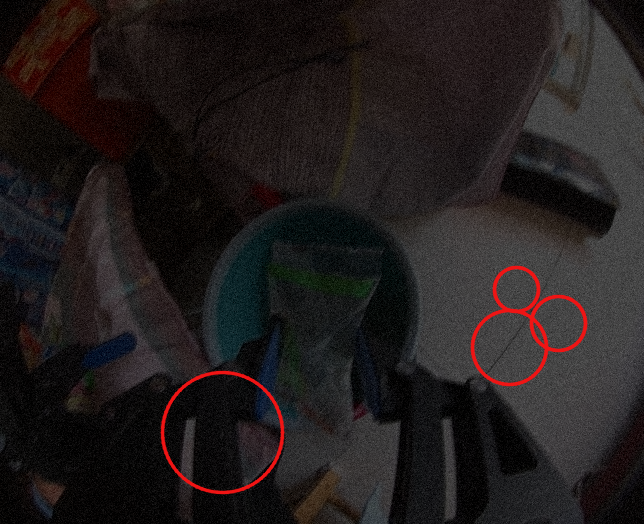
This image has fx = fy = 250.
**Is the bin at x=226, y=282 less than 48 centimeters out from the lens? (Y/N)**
Y

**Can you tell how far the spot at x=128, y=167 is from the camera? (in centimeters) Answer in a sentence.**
It's roughly 44.8 centimeters from the lens.

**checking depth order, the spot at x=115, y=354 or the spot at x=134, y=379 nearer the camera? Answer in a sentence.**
The spot at x=115, y=354 is closer to the camera.

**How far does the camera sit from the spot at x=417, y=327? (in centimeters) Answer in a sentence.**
Its depth is about 18.0 centimeters.

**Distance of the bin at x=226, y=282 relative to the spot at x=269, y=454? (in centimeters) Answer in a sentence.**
It comes to 20.1 centimeters.

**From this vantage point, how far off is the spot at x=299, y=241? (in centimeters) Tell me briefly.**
Depth: 31.9 centimeters.

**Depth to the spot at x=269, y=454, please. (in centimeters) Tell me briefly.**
Depth: 17.3 centimeters.

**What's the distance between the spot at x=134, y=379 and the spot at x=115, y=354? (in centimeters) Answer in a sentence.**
They're about 4.9 centimeters apart.

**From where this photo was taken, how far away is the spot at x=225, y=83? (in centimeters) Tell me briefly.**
About 31.2 centimeters.

